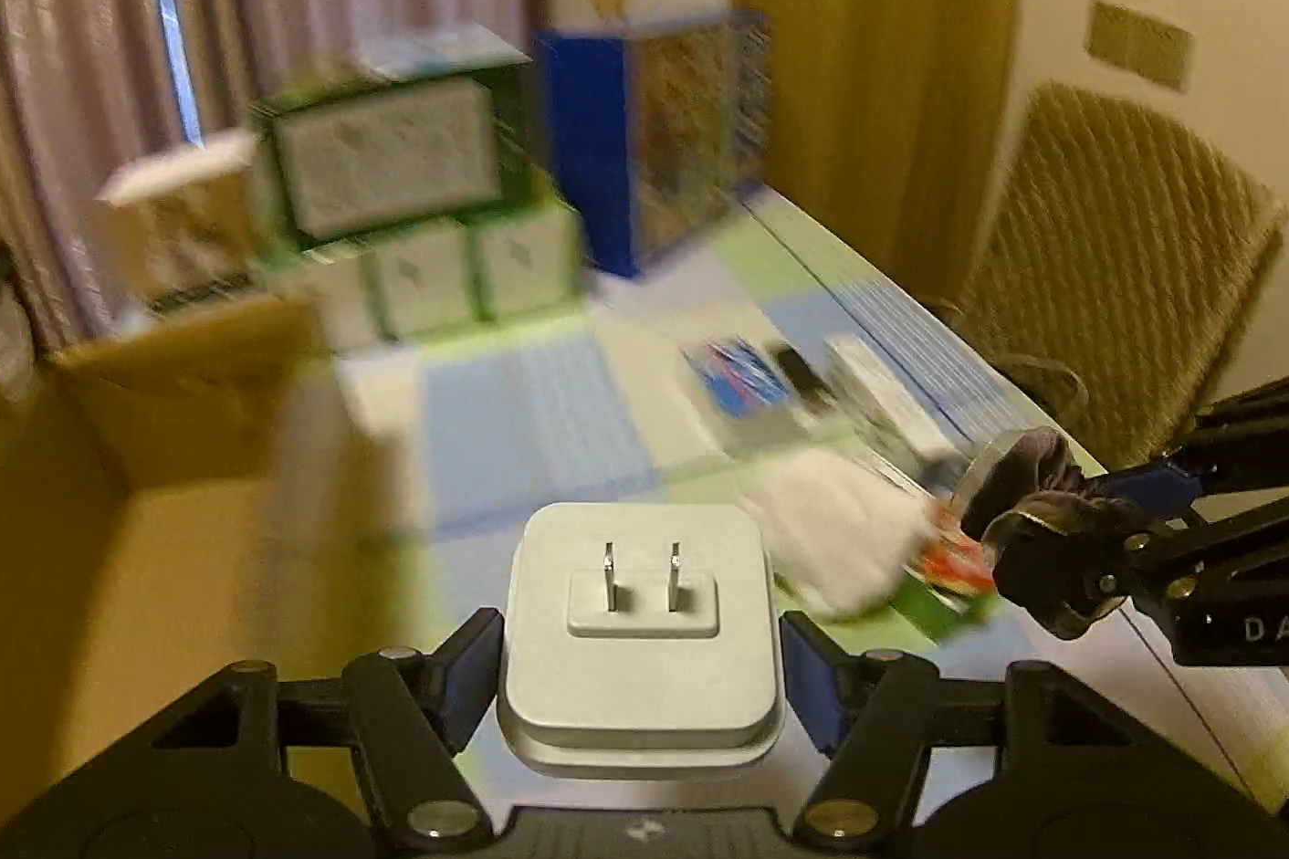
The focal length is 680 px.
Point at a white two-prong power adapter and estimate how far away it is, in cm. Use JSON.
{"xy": [640, 637], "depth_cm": 13.1}
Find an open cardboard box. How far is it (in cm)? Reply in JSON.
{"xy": [170, 464], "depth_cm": 39.4}
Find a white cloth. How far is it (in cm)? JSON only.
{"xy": [832, 528], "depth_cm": 34.1}
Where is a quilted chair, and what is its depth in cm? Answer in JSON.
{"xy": [1110, 263], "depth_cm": 73.3}
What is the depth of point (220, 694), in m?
0.078
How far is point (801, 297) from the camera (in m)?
0.611
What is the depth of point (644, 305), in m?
0.601
